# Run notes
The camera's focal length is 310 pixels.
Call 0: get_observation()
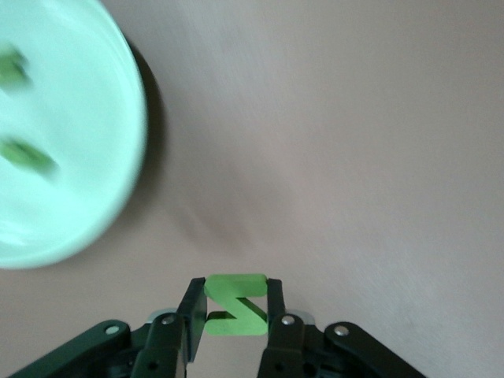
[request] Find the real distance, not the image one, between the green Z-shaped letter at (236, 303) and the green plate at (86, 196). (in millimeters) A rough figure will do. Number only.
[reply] 144
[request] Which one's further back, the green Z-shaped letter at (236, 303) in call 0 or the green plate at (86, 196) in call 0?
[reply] green plate
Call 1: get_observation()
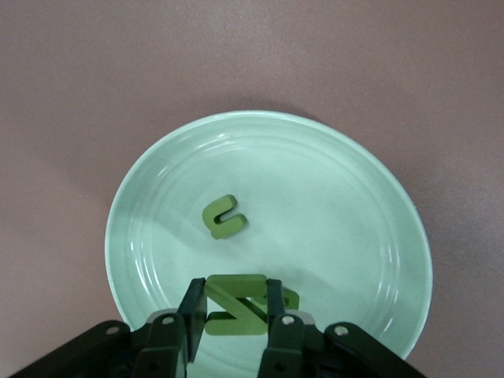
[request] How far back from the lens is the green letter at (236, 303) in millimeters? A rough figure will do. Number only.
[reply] 153
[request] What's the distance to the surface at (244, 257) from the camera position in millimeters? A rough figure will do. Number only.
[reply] 206
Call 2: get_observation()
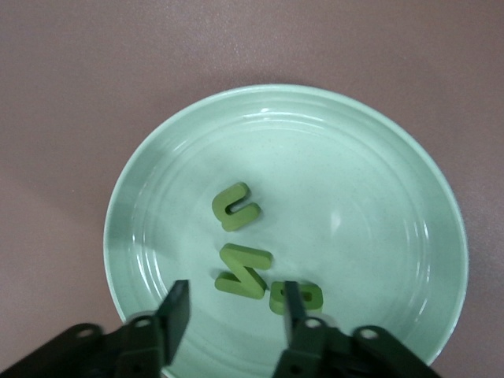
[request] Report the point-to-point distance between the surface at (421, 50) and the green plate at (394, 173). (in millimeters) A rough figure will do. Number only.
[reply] 66
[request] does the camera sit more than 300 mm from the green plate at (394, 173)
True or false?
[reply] false
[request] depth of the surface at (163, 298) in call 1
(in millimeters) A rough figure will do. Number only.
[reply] 222
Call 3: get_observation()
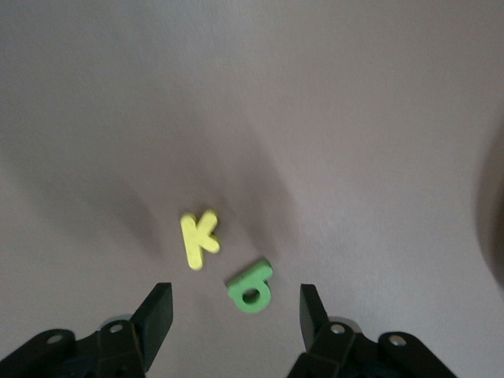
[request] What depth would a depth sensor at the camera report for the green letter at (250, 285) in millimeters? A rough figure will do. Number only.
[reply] 192
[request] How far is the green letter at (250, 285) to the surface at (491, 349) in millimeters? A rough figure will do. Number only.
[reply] 180
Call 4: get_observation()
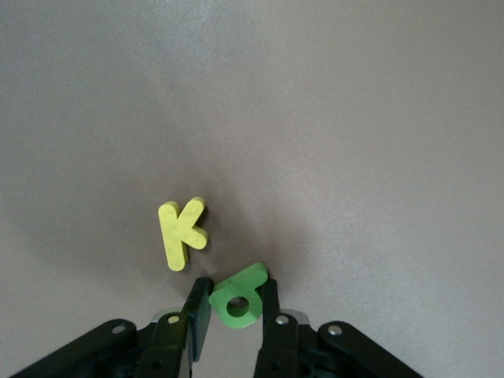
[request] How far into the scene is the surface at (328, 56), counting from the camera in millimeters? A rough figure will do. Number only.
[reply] 142
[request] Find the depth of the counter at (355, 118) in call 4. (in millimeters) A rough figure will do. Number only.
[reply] 146
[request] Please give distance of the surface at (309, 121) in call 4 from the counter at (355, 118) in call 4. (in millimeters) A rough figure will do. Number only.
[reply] 22
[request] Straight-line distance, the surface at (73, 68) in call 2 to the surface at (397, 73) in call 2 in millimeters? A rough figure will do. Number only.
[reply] 190
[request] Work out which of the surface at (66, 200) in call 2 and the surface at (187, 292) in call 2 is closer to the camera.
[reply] surface at (187, 292) in call 2
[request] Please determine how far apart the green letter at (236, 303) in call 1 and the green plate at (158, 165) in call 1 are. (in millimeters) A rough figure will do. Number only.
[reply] 95
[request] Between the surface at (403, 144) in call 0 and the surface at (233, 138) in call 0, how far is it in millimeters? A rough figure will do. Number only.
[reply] 117
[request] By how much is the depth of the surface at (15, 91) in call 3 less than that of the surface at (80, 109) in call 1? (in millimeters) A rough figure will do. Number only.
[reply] 35
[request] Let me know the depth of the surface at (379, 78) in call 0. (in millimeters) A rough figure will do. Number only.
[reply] 205
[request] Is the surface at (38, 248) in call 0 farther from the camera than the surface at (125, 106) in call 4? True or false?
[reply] true
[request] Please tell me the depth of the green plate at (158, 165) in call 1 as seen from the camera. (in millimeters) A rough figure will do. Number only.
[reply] 188
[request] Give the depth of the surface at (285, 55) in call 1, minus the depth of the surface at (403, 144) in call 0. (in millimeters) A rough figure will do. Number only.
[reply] -30
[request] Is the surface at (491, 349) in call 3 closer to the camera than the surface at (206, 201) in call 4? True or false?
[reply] false
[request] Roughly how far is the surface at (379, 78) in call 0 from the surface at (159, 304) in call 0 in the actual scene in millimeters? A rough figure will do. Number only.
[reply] 226
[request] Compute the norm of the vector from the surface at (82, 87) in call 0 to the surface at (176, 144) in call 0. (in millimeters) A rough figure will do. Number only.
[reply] 79
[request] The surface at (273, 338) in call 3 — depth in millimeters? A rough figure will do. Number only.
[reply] 208
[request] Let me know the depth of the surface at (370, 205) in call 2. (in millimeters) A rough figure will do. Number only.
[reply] 173
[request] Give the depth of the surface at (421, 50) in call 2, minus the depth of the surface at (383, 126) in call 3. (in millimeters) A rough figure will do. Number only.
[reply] -26
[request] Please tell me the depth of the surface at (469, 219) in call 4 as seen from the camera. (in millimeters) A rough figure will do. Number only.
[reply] 154
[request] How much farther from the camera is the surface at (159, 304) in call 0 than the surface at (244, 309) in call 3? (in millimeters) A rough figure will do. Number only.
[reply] 34
